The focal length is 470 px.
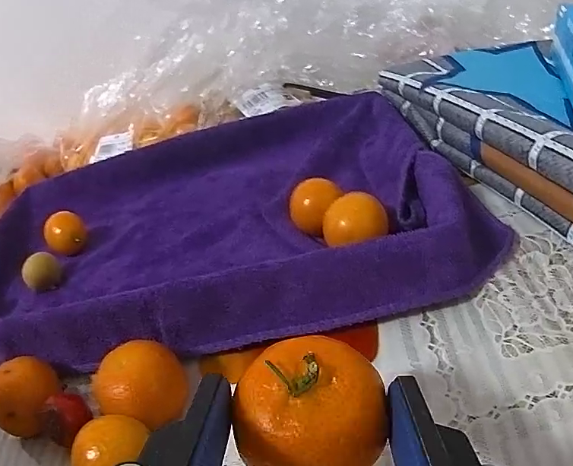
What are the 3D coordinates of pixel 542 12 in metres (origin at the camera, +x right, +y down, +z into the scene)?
(0.276, -0.249, 0.419)

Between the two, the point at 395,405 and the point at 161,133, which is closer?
the point at 395,405

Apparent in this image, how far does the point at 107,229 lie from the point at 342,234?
0.20 metres

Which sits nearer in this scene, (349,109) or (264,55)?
(349,109)

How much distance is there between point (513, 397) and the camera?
14.9cm

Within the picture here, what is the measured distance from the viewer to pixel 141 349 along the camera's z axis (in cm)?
18.1

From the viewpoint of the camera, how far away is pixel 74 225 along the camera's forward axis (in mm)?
315

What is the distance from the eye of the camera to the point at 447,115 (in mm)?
270

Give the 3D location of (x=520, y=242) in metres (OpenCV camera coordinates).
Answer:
(0.120, 0.003, 0.220)

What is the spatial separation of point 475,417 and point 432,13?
1.337ft

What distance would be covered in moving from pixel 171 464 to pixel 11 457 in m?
0.16

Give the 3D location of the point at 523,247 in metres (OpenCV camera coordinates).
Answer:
(0.120, 0.006, 0.216)

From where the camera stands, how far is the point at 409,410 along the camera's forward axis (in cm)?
9.6

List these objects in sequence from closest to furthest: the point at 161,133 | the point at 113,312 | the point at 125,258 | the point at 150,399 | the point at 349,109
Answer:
1. the point at 150,399
2. the point at 113,312
3. the point at 125,258
4. the point at 349,109
5. the point at 161,133

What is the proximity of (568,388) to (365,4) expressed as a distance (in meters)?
0.41

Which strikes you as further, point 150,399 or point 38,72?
point 38,72

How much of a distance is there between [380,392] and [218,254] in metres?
0.17

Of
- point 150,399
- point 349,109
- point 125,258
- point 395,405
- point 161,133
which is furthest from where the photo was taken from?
point 161,133

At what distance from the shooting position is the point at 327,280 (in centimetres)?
19.1

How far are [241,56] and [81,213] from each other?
0.22 metres

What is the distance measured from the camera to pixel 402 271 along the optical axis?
18.8 centimetres

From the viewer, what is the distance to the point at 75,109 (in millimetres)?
518

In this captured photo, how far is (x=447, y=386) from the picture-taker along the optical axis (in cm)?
16.3
